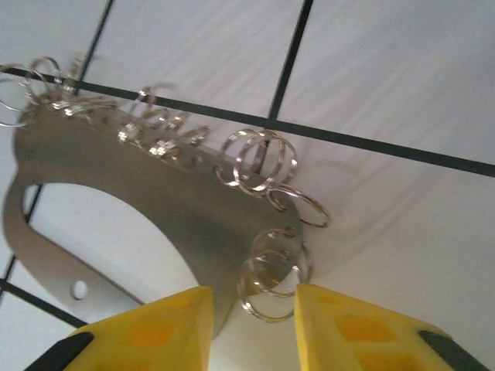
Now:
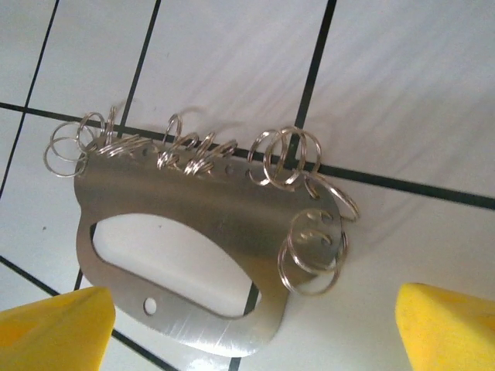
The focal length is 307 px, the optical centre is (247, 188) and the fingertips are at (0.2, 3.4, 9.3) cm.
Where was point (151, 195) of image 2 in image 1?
[104, 169]
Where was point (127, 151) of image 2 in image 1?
[84, 114]
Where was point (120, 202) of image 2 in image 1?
[65, 169]
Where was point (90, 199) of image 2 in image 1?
[30, 157]
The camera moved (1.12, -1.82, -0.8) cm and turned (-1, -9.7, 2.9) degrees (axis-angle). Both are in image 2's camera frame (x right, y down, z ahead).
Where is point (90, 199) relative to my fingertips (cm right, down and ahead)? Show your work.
Same point in image 1: (30, 157)
Lens distortion: small
With the camera's turn undone = (30, 157) rotated by (1, 9.7, -2.9) degrees = (99, 164)
Shift in y = 164 − 199 = -35 px
Pixels from centre = 164 − 188 = -24 px
Depth = (focal length × move down − pixels from centre × move ahead) / shift = (307 × (-1.82) − (-24) × (-0.8)) / (-35) = (-558.74 − 19.2) / (-35) = -577.94 / (-35) = 16.5 cm
Right of the camera = (x − centre x) × depth / focal length = (90 − 247) × 16.5 / 307 = -8.4 cm
Down from the camera = (y − centre y) × depth / focal length = (199 − 188) × 16.5 / 307 = 0.6 cm
From the fingertips = (right, down, depth) − fingertips = (-8.4, 0.6, 16.5) − (0.2, 3.4, 9.3) = (-8.6, -2.8, 7.2) cm
If I closed now, would that point be between the fingertips? no
